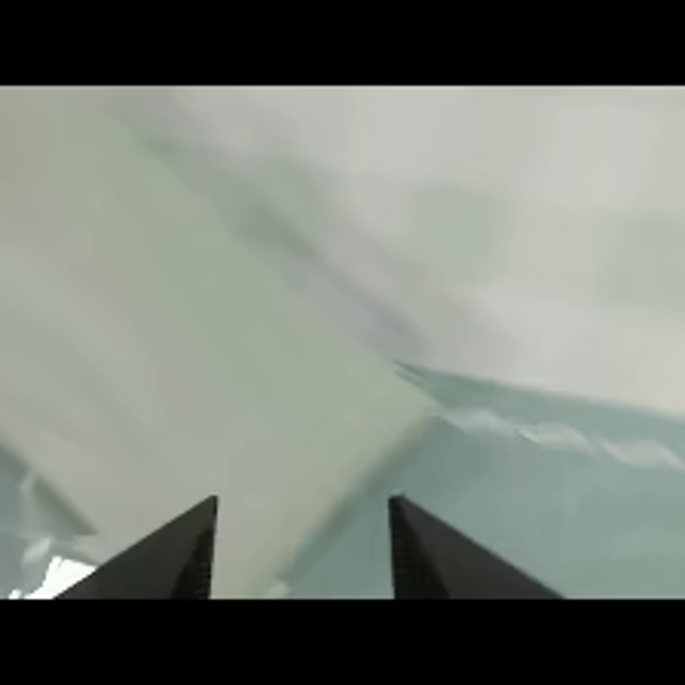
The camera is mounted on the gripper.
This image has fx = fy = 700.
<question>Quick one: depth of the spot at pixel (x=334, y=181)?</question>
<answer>31.2 centimetres</answer>
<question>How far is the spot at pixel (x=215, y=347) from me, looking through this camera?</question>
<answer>34.9 centimetres</answer>
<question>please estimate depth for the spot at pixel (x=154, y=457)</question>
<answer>37.3 centimetres</answer>
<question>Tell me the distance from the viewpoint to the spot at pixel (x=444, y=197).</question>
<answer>29.9 centimetres</answer>
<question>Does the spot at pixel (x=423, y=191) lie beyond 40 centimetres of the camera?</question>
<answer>nope</answer>
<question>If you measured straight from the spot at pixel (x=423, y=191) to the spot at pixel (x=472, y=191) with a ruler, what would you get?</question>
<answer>2.0 centimetres</answer>
